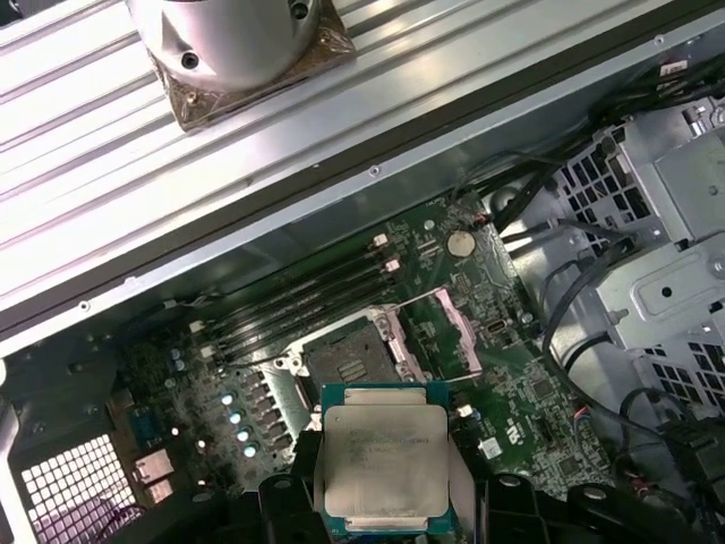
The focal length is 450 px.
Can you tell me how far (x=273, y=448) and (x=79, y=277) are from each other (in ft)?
0.64

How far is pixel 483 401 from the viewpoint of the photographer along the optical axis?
0.33 metres

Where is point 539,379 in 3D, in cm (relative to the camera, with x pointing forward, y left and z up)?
(33.1, -13.3, -7.5)

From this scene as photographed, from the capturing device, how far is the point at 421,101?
1.213ft

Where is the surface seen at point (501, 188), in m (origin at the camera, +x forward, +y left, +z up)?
(0.358, -0.113, 0.070)

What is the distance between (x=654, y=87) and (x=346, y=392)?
0.817 ft

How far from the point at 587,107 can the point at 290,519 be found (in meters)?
0.30

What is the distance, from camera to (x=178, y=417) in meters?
0.33

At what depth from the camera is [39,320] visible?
0.630ft

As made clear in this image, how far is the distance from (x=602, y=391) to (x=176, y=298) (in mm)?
320

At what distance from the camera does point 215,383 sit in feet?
1.10

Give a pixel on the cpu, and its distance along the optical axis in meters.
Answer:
(383, 462), 0.154 meters

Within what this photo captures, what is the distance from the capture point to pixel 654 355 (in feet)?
1.07

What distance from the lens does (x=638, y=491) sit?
1.043ft

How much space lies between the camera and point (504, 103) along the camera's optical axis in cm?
19.5

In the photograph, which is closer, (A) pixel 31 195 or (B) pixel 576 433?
(B) pixel 576 433

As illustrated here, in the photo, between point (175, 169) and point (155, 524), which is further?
point (175, 169)

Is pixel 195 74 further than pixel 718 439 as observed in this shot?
Yes
